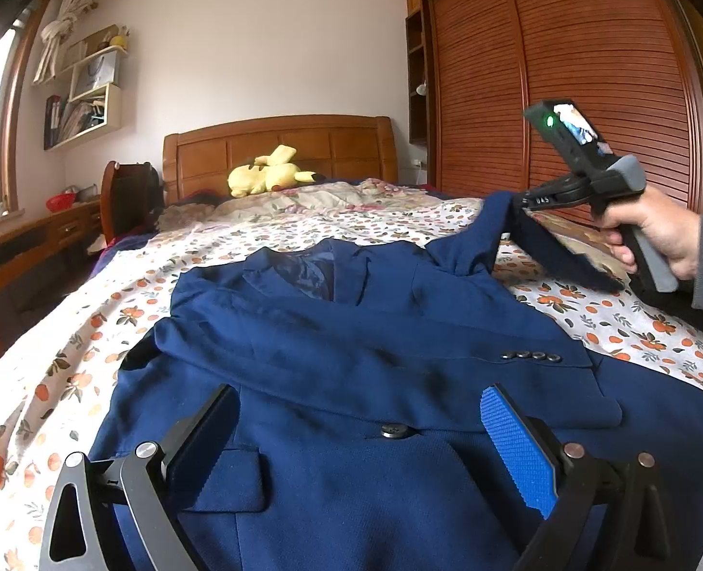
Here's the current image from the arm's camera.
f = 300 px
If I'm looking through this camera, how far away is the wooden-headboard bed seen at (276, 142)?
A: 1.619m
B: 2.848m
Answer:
A: 1.619m
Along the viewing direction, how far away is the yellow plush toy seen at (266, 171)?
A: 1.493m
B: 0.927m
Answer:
A: 1.493m
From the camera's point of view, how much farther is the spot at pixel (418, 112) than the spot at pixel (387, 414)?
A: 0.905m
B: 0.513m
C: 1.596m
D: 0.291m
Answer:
C: 1.596m
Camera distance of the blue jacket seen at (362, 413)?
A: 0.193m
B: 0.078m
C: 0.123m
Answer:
A: 0.193m
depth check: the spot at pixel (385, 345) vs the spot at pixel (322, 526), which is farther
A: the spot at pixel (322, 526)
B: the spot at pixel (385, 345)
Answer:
B: the spot at pixel (385, 345)
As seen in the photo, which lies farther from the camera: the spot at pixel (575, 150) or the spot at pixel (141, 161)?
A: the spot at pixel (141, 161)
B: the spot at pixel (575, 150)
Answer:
A: the spot at pixel (141, 161)
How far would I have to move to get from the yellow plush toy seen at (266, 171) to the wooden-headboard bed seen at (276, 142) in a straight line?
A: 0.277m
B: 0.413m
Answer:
A: 0.277m
